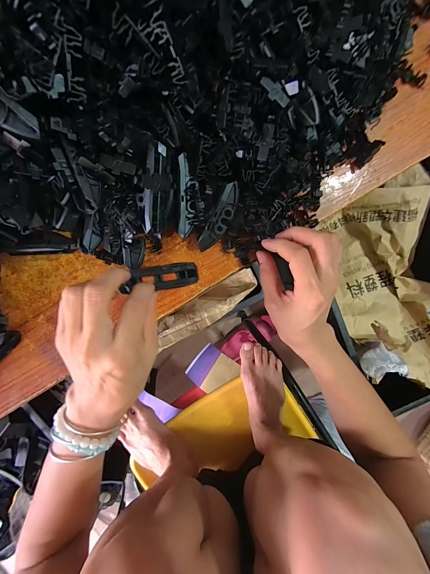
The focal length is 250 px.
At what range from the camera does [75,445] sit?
213 millimetres

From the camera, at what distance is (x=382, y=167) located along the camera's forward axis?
0.27 metres

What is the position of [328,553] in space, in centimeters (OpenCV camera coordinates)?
(6.8, 15.9, 15.1)

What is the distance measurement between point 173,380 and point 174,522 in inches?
25.97

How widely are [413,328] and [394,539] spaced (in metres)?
0.73

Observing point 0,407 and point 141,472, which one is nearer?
point 0,407

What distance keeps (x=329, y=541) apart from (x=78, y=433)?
0.664ft

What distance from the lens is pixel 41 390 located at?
0.26m

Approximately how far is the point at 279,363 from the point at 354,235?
545 millimetres

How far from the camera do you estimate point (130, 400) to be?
213 mm

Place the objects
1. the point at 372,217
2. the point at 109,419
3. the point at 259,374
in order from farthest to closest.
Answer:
the point at 372,217 > the point at 259,374 > the point at 109,419

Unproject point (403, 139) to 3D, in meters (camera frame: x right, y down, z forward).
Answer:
(0.202, -0.158, 0.270)

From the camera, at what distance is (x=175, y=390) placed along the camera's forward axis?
862 mm

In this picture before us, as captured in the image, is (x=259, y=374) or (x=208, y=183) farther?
(x=259, y=374)

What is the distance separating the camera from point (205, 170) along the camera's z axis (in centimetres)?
21.8

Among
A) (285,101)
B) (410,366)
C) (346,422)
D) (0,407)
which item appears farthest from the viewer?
(410,366)

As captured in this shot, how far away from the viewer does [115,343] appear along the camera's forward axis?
17.5cm

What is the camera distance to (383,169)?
0.892ft

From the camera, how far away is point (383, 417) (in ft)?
0.96

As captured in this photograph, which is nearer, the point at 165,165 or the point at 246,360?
the point at 165,165

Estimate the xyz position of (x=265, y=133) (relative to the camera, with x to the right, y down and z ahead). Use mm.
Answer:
(41, -124, 204)

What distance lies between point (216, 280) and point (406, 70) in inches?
11.46

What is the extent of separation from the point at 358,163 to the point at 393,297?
0.66m
